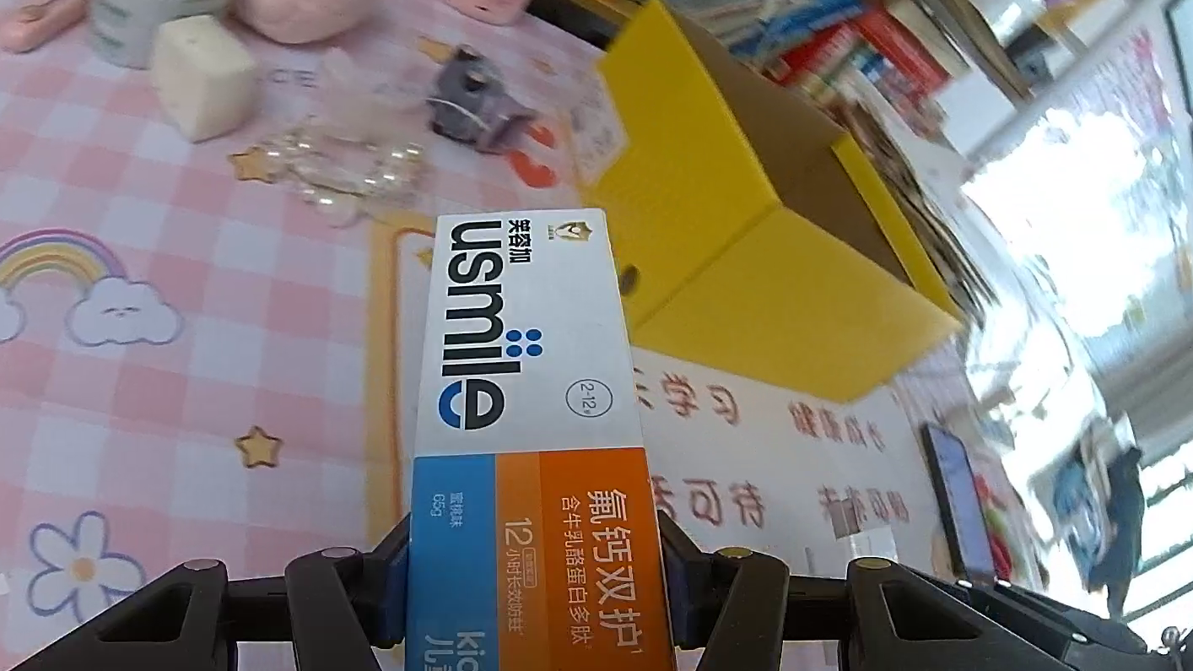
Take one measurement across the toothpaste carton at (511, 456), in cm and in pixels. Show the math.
Physical span: about 4.6 cm
Edge pixels: (412, 459), (645, 452)
Span in the image = sqrt((645 - 412)^2 + (459 - 452)^2) = 233 px
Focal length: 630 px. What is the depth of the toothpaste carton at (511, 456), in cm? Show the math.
Distance from the camera = focal length * physical span / span in the image = 630 * 4.6 / 233 = 12.4 cm
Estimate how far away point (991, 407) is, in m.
0.580
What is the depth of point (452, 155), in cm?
34.6
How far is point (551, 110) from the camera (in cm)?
44.1
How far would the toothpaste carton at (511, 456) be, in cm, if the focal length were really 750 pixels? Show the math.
Distance from the camera = focal length * physical span / span in the image = 750 * 4.6 / 233 = 14.8 cm
